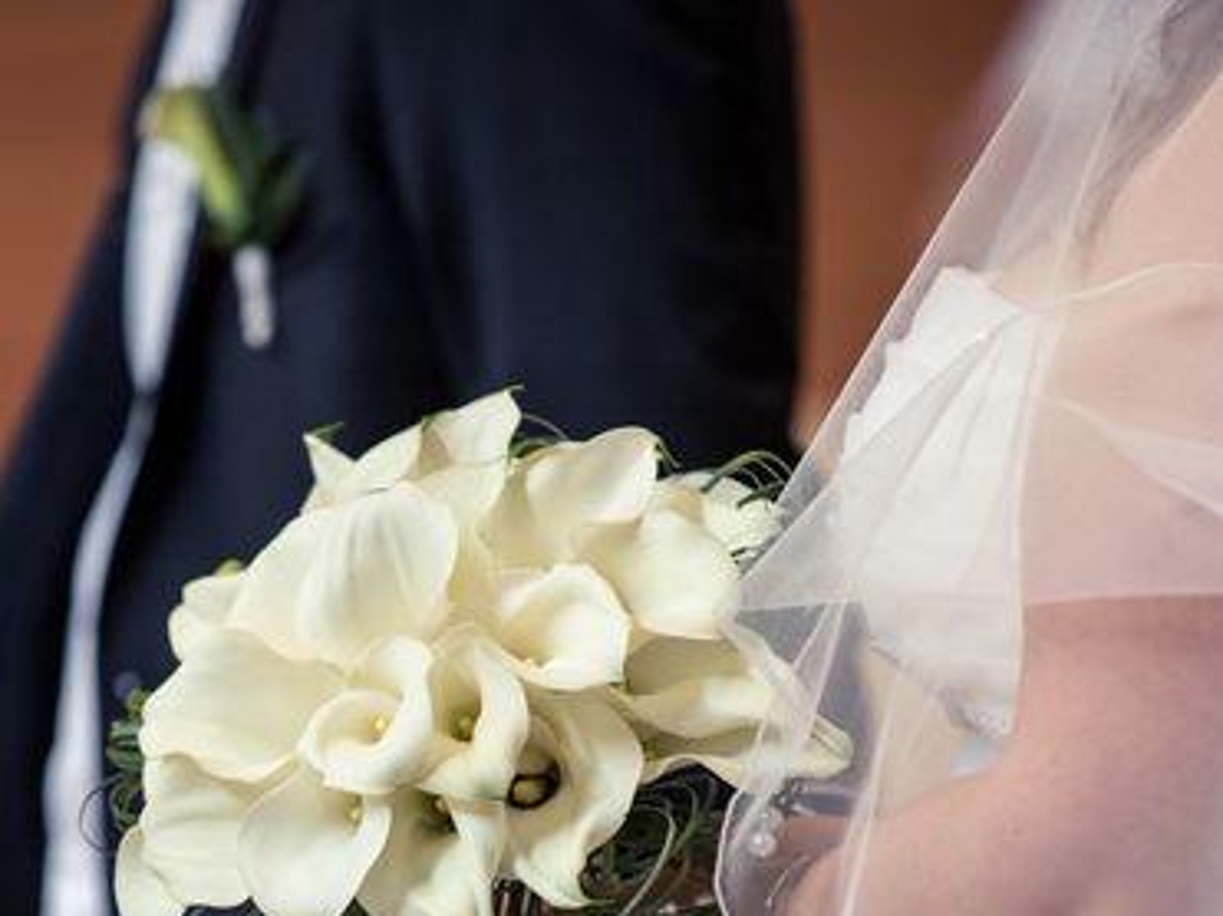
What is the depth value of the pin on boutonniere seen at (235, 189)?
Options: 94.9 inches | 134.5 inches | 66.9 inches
66.9 inches
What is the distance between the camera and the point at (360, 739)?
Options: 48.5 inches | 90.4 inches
48.5 inches
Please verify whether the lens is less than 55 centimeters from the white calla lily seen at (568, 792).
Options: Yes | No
No
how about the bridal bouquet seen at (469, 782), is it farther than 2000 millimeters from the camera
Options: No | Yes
No
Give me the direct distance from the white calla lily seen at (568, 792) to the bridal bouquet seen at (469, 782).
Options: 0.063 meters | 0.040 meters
0.040 meters
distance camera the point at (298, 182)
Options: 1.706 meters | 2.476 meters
1.706 meters
